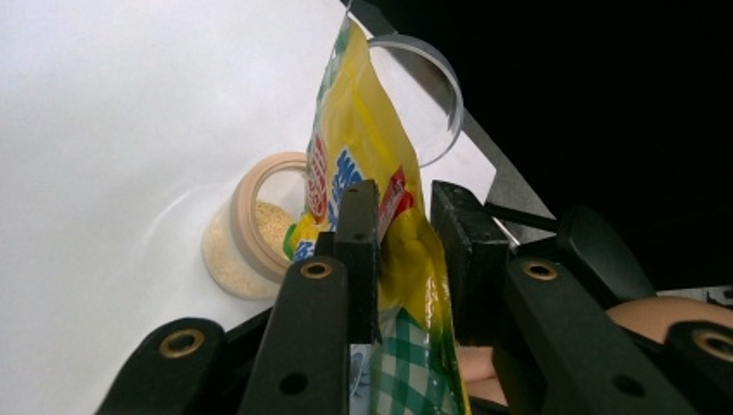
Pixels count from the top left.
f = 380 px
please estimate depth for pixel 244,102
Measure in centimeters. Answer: 32.6
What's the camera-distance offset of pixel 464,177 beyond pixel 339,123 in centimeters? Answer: 32.6
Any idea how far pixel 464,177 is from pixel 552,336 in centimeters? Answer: 41.8
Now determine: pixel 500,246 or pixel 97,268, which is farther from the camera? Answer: pixel 97,268
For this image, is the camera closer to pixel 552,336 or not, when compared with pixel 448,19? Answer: yes
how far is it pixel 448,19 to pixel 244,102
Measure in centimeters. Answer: 104.1
